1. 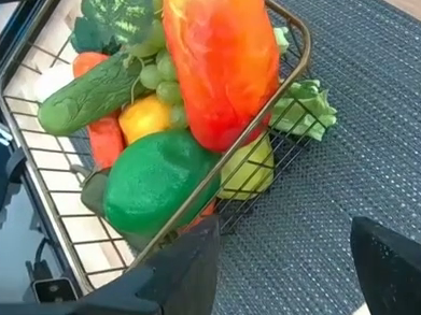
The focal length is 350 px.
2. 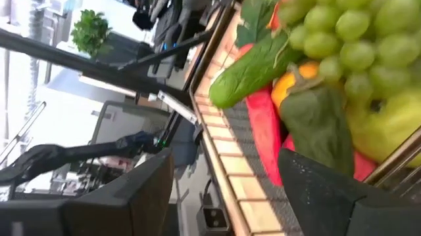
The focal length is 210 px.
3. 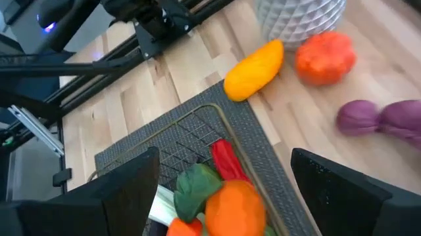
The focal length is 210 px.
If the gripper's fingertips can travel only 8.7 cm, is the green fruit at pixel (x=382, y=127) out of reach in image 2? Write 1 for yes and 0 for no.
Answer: 1
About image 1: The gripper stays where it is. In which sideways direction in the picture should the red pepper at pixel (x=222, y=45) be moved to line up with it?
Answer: right
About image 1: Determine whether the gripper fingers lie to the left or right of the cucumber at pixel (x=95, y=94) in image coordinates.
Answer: right
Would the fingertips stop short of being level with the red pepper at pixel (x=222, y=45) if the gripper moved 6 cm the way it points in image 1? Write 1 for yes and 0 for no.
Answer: 1
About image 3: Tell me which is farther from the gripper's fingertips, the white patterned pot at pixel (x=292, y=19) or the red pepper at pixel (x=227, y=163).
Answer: the white patterned pot
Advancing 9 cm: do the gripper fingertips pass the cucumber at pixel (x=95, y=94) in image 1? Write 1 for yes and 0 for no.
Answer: 0
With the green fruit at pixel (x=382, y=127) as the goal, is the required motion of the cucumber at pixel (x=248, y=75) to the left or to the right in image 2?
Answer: right
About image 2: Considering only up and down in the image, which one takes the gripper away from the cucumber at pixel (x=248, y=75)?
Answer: down
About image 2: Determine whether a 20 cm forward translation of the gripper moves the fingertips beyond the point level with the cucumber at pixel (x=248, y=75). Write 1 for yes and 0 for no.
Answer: 1
